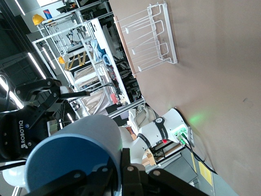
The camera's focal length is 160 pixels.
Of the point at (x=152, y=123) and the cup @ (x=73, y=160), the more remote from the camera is the point at (x=152, y=123).
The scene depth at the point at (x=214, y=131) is 66.6 cm.
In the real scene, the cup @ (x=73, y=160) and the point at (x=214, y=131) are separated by 64.1 cm, point to point.
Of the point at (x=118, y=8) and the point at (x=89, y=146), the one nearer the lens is the point at (x=89, y=146).
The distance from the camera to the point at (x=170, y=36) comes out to 63.8 cm.
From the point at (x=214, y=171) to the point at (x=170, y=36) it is 72.6 cm.
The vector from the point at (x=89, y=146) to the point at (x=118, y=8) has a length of 118.4 cm.
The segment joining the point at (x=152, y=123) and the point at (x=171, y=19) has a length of 55.7 cm.
